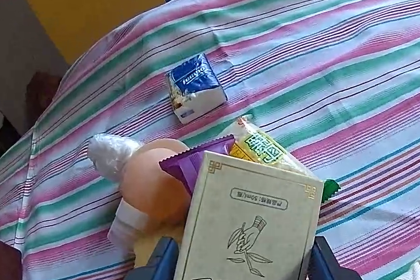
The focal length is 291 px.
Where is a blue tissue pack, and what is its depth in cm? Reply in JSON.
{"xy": [195, 86], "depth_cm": 27.6}
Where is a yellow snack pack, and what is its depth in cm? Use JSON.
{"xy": [262, 152], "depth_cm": 21.0}
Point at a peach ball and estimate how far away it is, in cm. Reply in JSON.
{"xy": [155, 185], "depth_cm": 20.2}
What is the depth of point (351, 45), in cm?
27.3
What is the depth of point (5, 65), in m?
0.721
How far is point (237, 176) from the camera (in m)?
0.115
